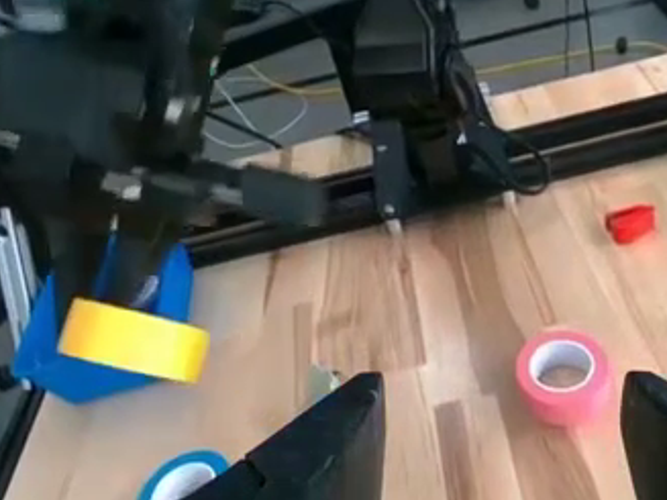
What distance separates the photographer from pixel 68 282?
1.097 feet

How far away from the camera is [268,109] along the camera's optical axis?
278.6 cm

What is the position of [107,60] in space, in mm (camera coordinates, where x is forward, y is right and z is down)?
(273, -84, -72)

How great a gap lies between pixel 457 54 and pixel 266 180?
308 mm

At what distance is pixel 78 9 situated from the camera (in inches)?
12.03

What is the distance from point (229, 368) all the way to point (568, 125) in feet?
1.281

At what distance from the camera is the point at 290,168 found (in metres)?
0.758

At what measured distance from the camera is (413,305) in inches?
21.00

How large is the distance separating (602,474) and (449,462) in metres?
0.096

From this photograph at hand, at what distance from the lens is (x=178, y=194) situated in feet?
0.985

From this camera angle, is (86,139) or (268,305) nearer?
(86,139)

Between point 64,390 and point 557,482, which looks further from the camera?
point 64,390

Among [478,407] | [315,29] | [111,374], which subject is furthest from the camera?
[315,29]

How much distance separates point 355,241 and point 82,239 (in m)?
0.325

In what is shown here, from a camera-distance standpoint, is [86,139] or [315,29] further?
[315,29]

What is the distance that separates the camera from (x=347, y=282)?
22.91 inches

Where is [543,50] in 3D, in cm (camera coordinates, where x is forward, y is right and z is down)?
(261.2, 85.2, -81.2)

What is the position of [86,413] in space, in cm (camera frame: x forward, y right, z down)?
(55.8, -19.2, 13.1)

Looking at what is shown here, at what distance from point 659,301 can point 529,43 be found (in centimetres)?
246.4

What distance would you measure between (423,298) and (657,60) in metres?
0.421

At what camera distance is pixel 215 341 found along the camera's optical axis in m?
0.575

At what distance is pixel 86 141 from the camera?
0.276 meters

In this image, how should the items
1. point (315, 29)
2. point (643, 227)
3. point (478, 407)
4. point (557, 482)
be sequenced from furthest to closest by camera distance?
point (315, 29), point (643, 227), point (478, 407), point (557, 482)
